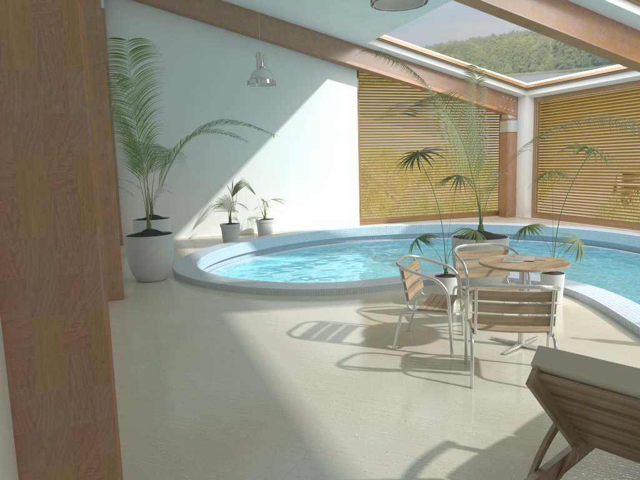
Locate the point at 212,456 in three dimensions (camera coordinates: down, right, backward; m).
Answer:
(1.18, -0.59, -3.01)

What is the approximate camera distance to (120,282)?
6617 millimetres

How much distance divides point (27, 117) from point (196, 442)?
2148 mm

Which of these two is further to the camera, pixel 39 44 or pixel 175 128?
pixel 175 128

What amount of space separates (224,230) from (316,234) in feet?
6.70

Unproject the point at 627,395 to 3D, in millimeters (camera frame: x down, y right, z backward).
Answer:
(511, 1011, -1825)

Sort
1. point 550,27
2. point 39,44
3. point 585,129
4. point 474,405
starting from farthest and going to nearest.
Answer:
point 585,129 > point 550,27 > point 474,405 > point 39,44

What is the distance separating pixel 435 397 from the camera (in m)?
3.68

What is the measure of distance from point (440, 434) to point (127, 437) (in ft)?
6.00

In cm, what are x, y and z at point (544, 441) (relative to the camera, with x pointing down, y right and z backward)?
(82, 91, -226)

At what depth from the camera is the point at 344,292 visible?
21.6 feet

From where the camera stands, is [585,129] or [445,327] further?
[585,129]

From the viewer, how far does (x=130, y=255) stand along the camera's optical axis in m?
7.48

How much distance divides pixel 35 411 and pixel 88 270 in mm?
483

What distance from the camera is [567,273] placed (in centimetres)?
864

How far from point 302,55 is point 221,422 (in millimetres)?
10429

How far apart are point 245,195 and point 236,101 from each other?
2.04 m

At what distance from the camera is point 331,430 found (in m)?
3.27

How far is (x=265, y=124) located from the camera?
12320mm

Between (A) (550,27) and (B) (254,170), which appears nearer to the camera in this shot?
(A) (550,27)

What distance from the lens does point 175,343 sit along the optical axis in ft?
16.3

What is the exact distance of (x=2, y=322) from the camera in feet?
5.61

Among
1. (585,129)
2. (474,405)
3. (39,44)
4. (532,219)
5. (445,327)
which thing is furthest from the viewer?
(532,219)
